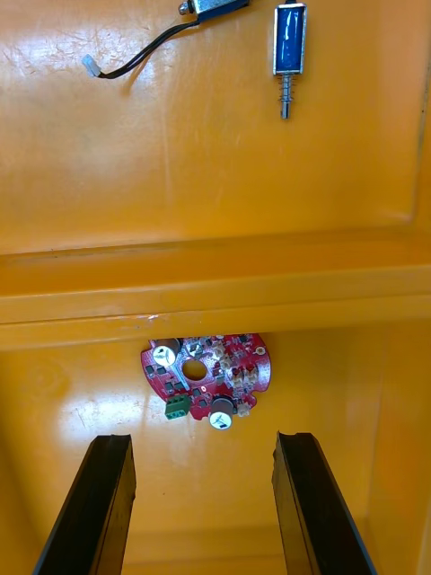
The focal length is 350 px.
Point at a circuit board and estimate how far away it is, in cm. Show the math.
Position in the image: (233, 368)
Opposite edges: (149, 382), (271, 373)
Span in pixels = sqrt((271 - 149)^2 + (382 - 373)^2) = 122 px
Actual span ≈ 8.9 cm
Depth = focal length * actual span / span in pixels = 350 * 8.9 / 122 = 25.5 cm
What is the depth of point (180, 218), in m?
0.223
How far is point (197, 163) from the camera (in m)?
0.212
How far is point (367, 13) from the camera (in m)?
0.187
